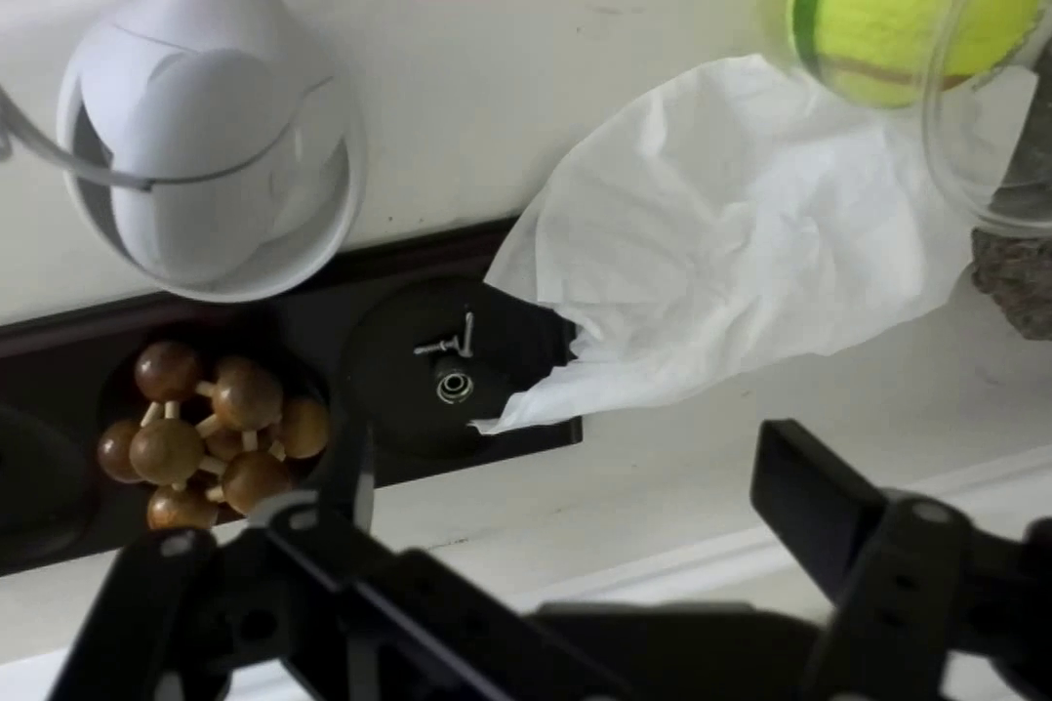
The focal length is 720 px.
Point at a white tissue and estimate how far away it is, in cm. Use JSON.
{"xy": [738, 233], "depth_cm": 26.8}
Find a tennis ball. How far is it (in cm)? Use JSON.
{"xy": [860, 38], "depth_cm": 20.1}
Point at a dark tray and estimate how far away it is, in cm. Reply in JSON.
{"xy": [1, 391], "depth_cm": 26.5}
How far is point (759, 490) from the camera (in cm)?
15.8
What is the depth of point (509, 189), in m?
0.27
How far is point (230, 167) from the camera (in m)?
0.13
